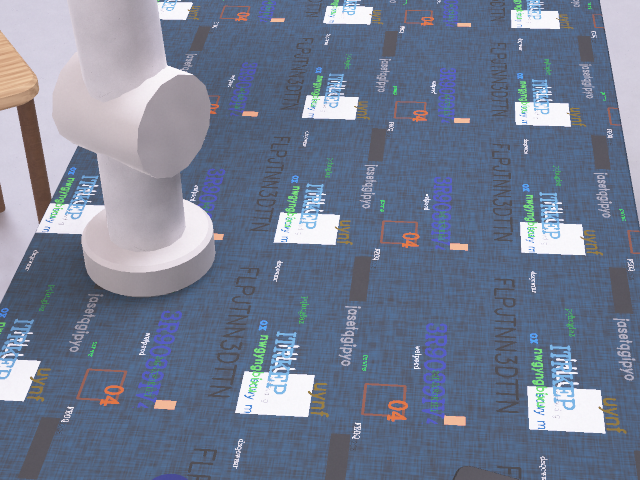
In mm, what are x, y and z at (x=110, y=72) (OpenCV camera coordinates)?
(-168, -135, 1011)

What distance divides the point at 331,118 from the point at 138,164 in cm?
37.8

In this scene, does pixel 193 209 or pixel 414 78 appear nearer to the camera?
pixel 193 209

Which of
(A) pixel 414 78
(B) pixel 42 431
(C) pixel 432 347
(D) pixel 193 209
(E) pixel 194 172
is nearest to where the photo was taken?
(B) pixel 42 431

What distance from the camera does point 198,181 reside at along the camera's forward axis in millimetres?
1273

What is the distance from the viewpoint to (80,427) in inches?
38.97

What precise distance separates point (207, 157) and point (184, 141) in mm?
244

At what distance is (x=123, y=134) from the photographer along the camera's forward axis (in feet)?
3.357

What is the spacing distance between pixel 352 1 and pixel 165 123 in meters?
0.628

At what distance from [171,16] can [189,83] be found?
56.4 cm

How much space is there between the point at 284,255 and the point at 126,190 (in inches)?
6.66

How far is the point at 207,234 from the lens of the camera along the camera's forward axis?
44.83 inches

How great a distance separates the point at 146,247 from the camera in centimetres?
111.6

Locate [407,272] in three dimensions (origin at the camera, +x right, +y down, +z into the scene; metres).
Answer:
(0.079, 0.030, 1.142)

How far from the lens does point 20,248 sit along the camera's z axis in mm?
2362

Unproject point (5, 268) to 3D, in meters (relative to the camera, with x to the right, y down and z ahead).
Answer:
(-0.578, 0.052, 2.312)

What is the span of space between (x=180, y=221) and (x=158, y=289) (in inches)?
2.54

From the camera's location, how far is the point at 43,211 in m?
2.053

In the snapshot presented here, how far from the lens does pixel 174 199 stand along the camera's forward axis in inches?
43.60

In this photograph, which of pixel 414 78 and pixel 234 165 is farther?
pixel 414 78

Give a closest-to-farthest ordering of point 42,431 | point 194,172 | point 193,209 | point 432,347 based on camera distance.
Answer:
point 42,431 → point 432,347 → point 193,209 → point 194,172

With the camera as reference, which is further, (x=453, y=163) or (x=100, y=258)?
(x=453, y=163)

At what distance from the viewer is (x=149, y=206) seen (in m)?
1.092
